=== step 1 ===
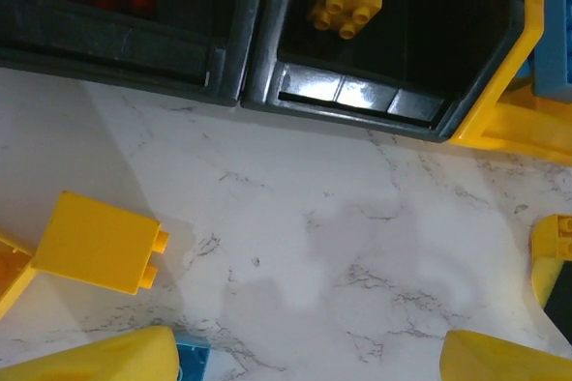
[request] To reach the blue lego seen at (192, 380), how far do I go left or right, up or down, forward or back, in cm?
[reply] left 5.2, then down 6.8, then forward 4.4
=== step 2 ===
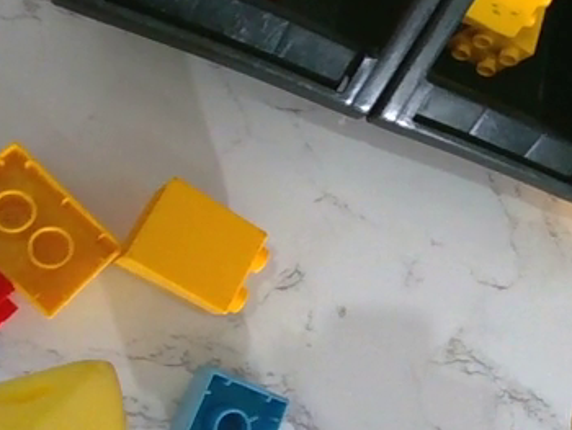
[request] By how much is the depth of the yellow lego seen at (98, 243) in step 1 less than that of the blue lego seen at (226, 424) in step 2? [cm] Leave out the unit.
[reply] 7.1
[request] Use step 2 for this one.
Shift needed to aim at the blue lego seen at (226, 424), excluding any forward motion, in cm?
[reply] left 4.2, then down 10.3
